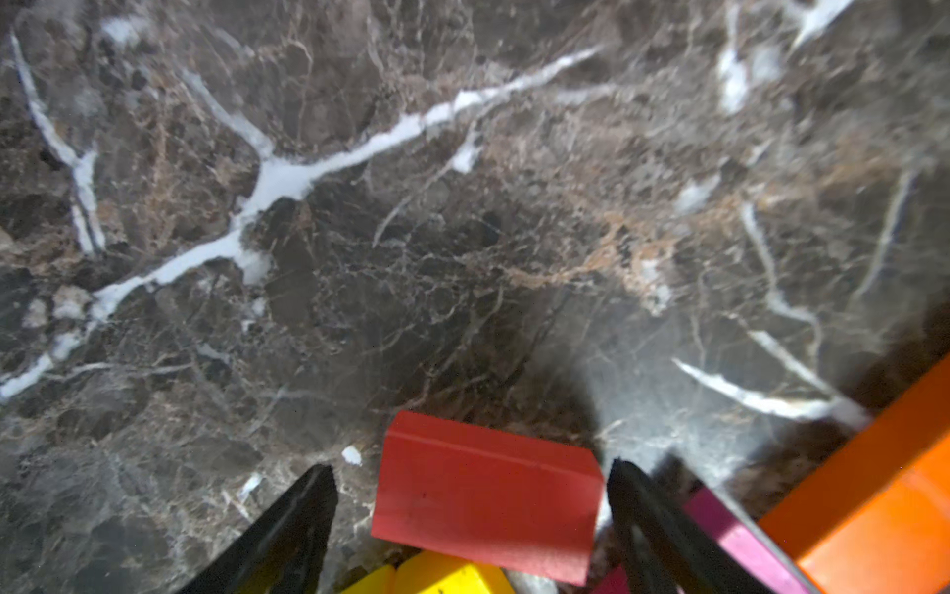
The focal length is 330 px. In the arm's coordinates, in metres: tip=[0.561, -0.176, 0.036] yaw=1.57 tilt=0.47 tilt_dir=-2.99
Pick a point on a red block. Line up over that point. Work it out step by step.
Red block: at (486, 496)
Spot straight below the gripper: (466, 476)
Error right in the picture: about 0.005 m
Error up in the picture: about -0.002 m
Picture right, in the arm's axes = (cos(yaw), sin(yaw)) = (cos(1.57), sin(1.57)) = (0.001, 1.000)
Picture up, in the arm's axes = (-sin(yaw), cos(yaw)) = (-1.000, 0.001)
Move = error right * picture right + error up * picture up = 0.005 * (0.001, 1.000) + (-0.002) * (-1.000, 0.001) = (0.002, 0.005) m
Target = tip + move = (0.561, -0.176) + (0.002, 0.005) = (0.563, -0.171) m
Distance to move = sqrt(0.002^2 + 0.005^2) = 0.005 m
Lined up to begin with (within 0.02 m)? 0.005 < 0.02, so yes
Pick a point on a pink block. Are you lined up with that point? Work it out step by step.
Pink block: at (730, 534)
Spot straight below the gripper: (466, 476)
Error right in the picture: about 0.068 m
Error up in the picture: about -0.009 m
Picture right, in the arm's axes = (cos(yaw), sin(yaw)) = (cos(1.57), sin(1.57)) = (0.001, 1.000)
Picture up, in the arm's axes = (-sin(yaw), cos(yaw)) = (-1.000, 0.001)
Move = error right * picture right + error up * picture up = 0.068 * (0.001, 1.000) + (-0.009) * (-1.000, 0.001) = (0.009, 0.068) m
Target = tip + move = (0.561, -0.176) + (0.009, 0.068) = (0.570, -0.108) m
Distance to move = sqrt(0.009^2 + 0.068^2) = 0.069 m
Lined up (within 0.02 m)? 0.069 >= 0.02, so no
